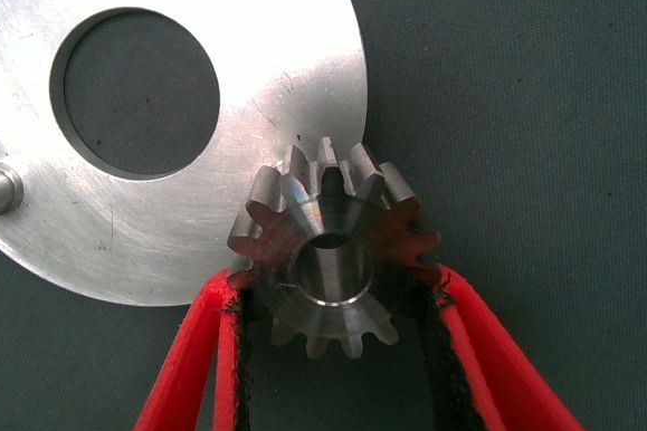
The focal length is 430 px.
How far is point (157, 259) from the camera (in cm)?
13.9
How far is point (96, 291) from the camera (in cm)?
14.3
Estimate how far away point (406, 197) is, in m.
0.076
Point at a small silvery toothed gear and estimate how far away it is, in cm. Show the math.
Location: (327, 241)
Edge pixels: (259, 295), (417, 199)
Apparent size = sqrt((417 - 259)^2 + (295 - 199)^2) = 185 px
Actual size: about 3.4 cm
Distance from the camera = focal length * actual size / apparent size = 430 * 3.4 / 185 = 7.9 cm
